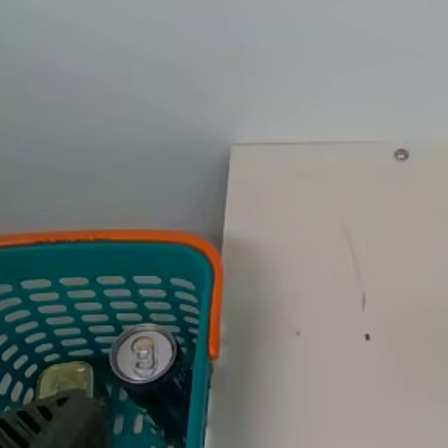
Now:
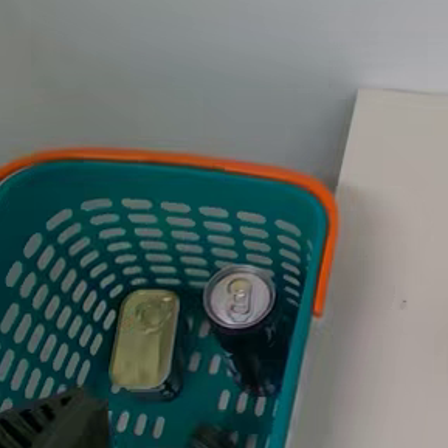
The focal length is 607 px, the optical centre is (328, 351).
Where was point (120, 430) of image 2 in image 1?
out of view
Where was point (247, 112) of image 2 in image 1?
[133, 184]
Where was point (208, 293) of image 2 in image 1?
[114, 356]
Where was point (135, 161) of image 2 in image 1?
[27, 244]
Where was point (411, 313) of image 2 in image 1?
[306, 342]
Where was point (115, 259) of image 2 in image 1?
[25, 340]
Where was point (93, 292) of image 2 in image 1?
[7, 374]
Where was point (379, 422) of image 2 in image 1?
[290, 446]
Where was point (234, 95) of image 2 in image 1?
[118, 170]
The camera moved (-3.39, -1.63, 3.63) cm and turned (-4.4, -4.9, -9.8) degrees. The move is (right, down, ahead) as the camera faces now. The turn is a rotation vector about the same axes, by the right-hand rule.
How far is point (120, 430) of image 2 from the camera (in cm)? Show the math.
Same point in image 1: out of view, so can't triangulate
Estimated depth ≈ 57.9 cm
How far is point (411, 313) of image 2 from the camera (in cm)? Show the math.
Same point in image 1: (306, 342)
Lens distortion: small
Without the rotation = (306, 342) rotated by (4.4, 4.9, 9.8) degrees = (364, 296)
Parallax in x = 364 − 411 = -47 px
Pixels from centre = 364 − 328 = 36 px
Depth = (focal length × move right − pixels from centre × move ahead) / parallax = (607 × (-3.39) − 36 × 3.63) / (-47) = (-2057.73 − 130.68) / (-47) = -2188.41 / (-47) = 46.6 cm
